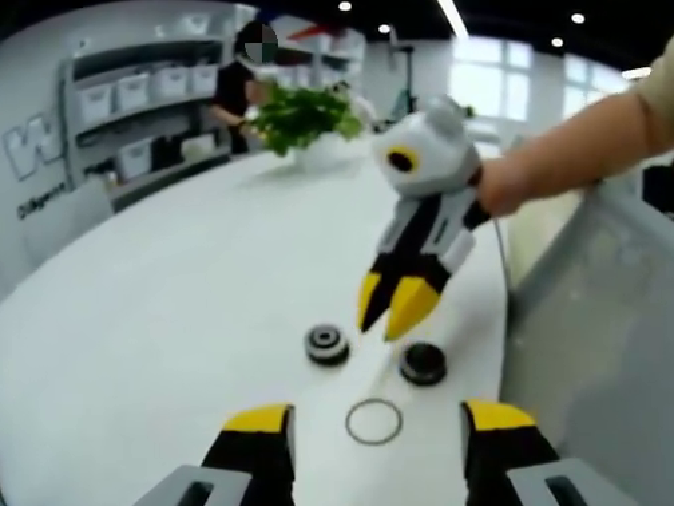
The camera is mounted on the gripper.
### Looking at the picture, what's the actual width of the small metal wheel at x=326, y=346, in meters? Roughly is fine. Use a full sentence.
In reality, the small metal wheel at x=326, y=346 is 0.04 meters wide.

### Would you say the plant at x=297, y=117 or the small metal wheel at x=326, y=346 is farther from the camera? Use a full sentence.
From the camera's viewpoint, the farther of the plant at x=297, y=117 and the small metal wheel at x=326, y=346 is the plant.

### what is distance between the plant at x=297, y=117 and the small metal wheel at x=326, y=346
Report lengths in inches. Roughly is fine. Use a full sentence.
A string stretched from the plant at x=297, y=117 to the small metal wheel at x=326, y=346 would measure 28 inches.

